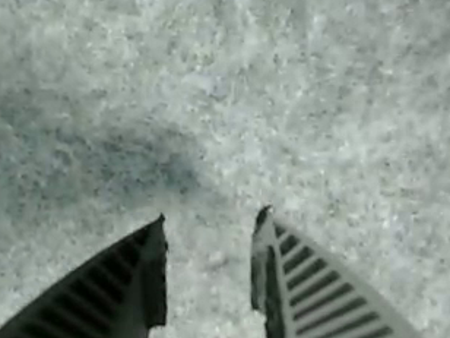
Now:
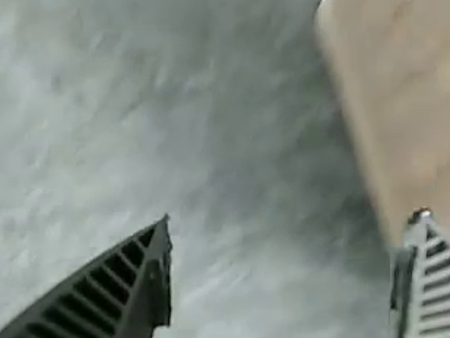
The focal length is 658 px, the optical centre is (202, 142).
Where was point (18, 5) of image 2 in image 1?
out of view
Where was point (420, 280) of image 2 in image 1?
on the gripper
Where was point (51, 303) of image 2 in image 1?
on the gripper
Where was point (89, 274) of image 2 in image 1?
on the gripper
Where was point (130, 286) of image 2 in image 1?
on the gripper
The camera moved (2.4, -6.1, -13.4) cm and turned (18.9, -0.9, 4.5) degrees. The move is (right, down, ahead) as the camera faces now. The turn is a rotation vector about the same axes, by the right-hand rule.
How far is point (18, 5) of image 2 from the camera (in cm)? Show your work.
In image 1: out of view, so can't triangulate
Estimated depth ~ 29.0 cm
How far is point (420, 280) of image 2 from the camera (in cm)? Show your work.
In image 1: it moves with the camera, so can't triangulate
Estimated depth ~ 10.4 cm
